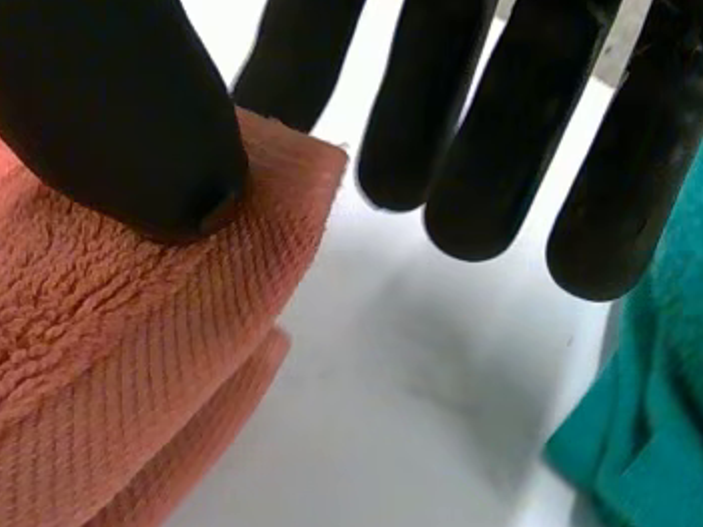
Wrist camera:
### How much further away from here is the point at (367, 235) than the point at (559, 429) (meters)? Number only.
0.038

### How much further away from here is the point at (635, 307) than the point at (387, 349) (meters)? Number only.
0.028

### Distance of the point at (367, 235) relative to the point at (385, 177) (meters)? Number only.
0.061

### Find the distance between the point at (505, 195) and the point at (349, 15). Use meters. Number only.
0.046

### Can you measure the point at (635, 307) to the point at (387, 349) (meters)? Number only.
0.071

### Distance of the point at (385, 177) from camera < 0.084 meters? Yes or no?
no

### i need the depth for the point at (505, 195)
Use meters. Number only.
0.130

